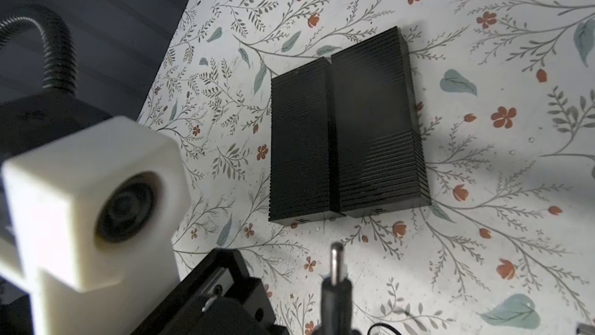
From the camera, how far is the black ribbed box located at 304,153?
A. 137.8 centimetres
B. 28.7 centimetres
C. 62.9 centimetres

B.

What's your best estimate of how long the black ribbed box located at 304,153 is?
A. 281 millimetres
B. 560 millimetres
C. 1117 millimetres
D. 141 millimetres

D.

